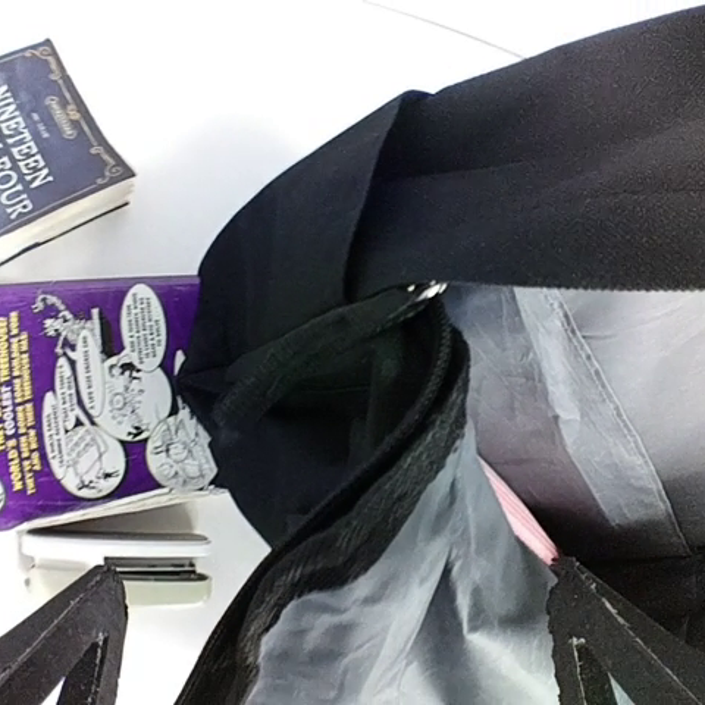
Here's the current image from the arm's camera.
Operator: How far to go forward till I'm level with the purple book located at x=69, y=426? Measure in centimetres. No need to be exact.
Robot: Around 13 cm
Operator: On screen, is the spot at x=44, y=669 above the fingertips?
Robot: No
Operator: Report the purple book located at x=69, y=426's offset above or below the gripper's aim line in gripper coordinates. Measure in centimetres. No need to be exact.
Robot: Down: 5 cm
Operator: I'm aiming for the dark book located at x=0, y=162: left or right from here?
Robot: Left
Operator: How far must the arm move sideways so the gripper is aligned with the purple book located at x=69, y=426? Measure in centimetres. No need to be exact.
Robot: Left: 14 cm
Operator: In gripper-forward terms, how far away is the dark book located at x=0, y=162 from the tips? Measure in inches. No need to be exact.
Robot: Around 8 in
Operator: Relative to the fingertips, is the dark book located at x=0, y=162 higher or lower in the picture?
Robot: Higher
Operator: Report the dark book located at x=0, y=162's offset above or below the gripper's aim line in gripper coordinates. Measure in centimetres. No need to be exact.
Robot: Up: 8 cm
